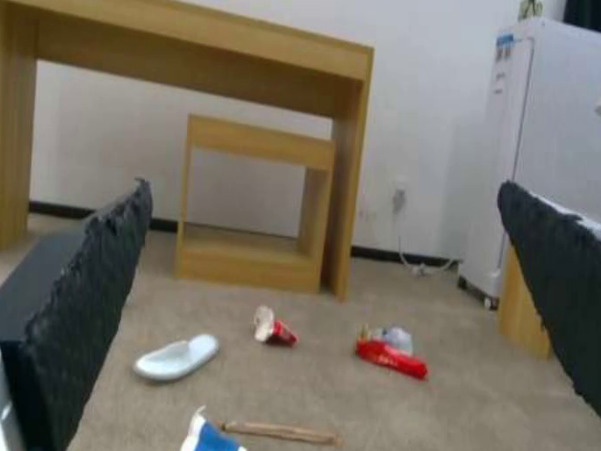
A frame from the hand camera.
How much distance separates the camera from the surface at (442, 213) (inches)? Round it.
96 in

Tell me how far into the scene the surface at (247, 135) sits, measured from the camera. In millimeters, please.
1561 mm

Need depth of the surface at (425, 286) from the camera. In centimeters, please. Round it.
209 cm

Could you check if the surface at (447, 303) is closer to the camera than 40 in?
no

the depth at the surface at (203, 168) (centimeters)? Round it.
211 cm

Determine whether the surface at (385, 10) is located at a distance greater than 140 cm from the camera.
yes

